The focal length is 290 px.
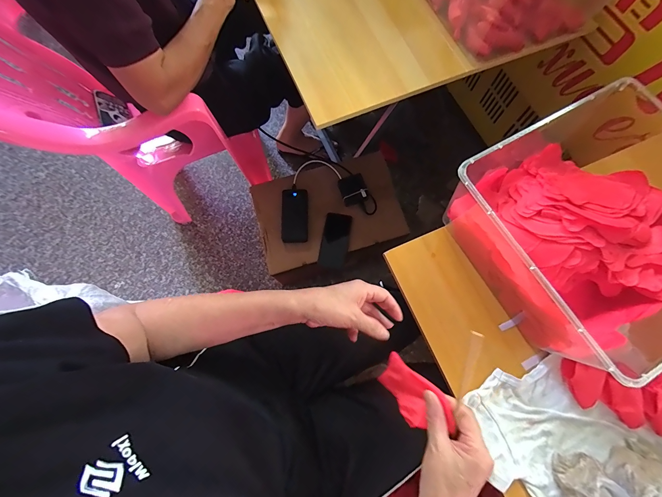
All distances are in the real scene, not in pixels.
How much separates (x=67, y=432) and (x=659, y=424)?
66.4 cm

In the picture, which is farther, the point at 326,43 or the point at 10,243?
the point at 10,243

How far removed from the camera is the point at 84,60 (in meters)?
0.578

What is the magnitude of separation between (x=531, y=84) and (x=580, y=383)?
2.668 feet

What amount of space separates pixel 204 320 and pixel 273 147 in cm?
92.4

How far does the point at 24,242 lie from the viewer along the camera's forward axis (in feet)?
3.340

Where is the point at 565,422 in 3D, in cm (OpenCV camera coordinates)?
(33.7, 25.0, 41.3)

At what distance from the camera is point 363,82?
0.525 metres

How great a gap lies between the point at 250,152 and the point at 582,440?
899 mm

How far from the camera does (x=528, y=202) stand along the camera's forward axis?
0.440m

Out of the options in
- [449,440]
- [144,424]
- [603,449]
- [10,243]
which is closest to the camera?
[144,424]

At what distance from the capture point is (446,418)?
328 millimetres

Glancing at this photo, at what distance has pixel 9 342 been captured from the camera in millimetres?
196

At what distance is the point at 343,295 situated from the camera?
361 millimetres

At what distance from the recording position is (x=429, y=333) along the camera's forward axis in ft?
1.458

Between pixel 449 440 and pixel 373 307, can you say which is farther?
pixel 373 307

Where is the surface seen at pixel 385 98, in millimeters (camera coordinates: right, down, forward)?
(99, -270, 515)

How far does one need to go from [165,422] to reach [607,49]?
961 mm

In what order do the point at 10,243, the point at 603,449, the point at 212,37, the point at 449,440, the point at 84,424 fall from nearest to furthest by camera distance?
1. the point at 84,424
2. the point at 449,440
3. the point at 603,449
4. the point at 212,37
5. the point at 10,243

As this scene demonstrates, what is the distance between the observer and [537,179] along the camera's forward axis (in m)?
0.465

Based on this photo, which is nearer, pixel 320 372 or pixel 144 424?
pixel 144 424

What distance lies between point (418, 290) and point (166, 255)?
2.959 feet

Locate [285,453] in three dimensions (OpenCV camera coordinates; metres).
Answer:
(-0.060, 0.269, 0.377)
